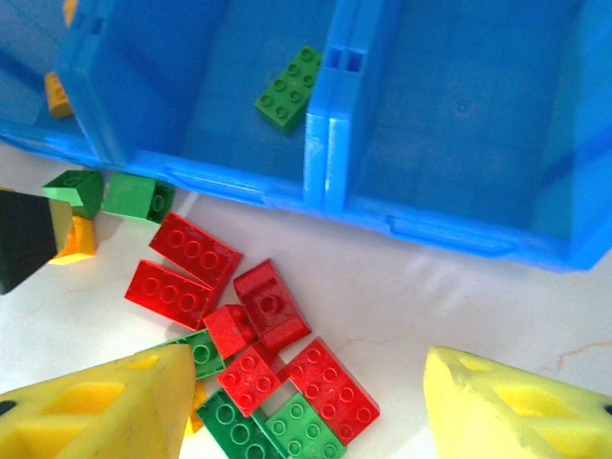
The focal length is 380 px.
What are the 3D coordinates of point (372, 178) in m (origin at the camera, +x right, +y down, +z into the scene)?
(0.052, -0.039, 0.286)

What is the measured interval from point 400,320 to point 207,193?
0.548 ft

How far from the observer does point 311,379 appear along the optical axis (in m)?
0.25

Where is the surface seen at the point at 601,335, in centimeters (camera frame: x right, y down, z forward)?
(19.7, 7.0, 24.6)

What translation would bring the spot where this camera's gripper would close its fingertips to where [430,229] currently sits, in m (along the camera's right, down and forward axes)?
(0.075, -0.034, 0.132)

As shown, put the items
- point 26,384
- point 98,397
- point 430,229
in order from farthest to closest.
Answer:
1. point 26,384
2. point 430,229
3. point 98,397

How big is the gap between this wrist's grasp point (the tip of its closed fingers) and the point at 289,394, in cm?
19.4

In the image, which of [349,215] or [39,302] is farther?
[39,302]

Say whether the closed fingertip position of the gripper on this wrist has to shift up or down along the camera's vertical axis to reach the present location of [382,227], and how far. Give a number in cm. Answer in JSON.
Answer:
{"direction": "up", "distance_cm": 3.5}

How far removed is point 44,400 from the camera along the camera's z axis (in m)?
0.06

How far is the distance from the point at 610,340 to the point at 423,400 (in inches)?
5.04

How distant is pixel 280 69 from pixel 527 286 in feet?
0.83

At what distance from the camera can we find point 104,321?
0.988 ft

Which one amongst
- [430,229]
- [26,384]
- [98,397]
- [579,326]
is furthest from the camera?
[26,384]

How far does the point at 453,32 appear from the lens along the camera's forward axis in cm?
29.7

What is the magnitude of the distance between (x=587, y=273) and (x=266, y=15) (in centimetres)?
32.1

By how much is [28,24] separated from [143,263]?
234 mm

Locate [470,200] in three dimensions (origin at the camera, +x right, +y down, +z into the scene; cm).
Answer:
(12.2, -2.1, 27.3)

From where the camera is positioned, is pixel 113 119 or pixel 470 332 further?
pixel 470 332

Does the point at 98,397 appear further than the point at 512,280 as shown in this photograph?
No

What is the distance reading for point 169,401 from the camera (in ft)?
0.26

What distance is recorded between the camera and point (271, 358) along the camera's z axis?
0.836ft

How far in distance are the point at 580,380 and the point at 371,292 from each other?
5.71 inches

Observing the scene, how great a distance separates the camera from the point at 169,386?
79mm

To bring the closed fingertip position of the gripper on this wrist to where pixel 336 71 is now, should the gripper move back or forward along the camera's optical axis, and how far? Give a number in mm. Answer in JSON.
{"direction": "forward", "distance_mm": 94}

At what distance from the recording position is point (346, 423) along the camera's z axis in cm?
24.2

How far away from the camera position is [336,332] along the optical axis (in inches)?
10.72
